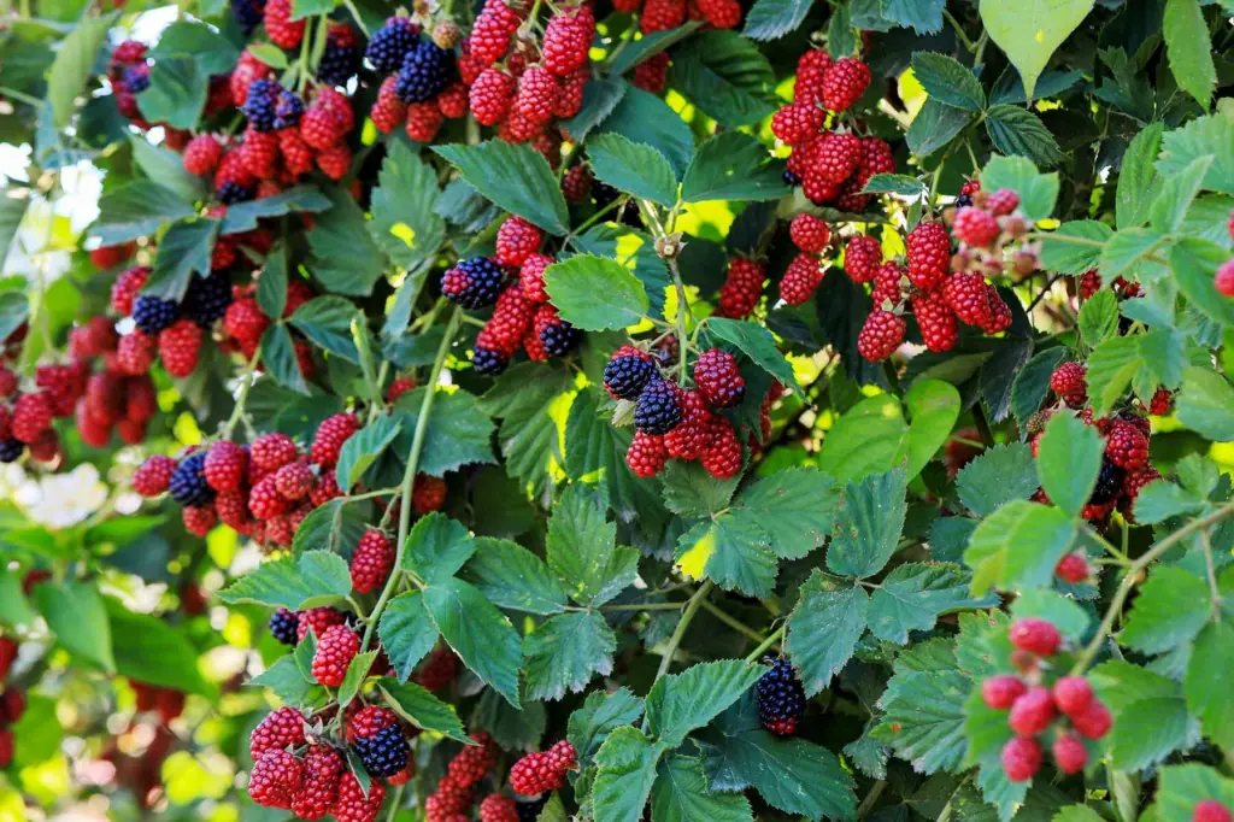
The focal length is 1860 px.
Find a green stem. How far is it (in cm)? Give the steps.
Location: (412, 475)
Opposite edges: (363, 651), (454, 312)
Size in the image = √((454 - 363)² + (651 - 312)²) = 351 px
Physical size ≈ 14.6 cm
Depth = focal length × physical size / size in the image = 1860 × 14.6 / 351 = 77.4 cm
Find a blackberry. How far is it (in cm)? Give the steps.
Location: (780, 698)
Opposite edges: (777, 659), (782, 734)
Size in the image = √((782 - 777)² + (734 - 659)²) = 75 px
Physical size ≈ 2.8 cm
Depth = focal length × physical size / size in the image = 1860 × 2.8 / 75 = 69.4 cm
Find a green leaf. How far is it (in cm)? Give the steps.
Location: (512, 178)
Opposite edges: (433, 147), (569, 216)
Size in the image = √((569 - 433)² + (216 - 147)²) = 153 px
Physical size ≈ 6.2 cm
Depth = focal length × physical size / size in the image = 1860 × 6.2 / 153 = 75.4 cm
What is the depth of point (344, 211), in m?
0.870
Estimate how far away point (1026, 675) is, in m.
0.530
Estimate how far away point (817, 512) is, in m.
0.707
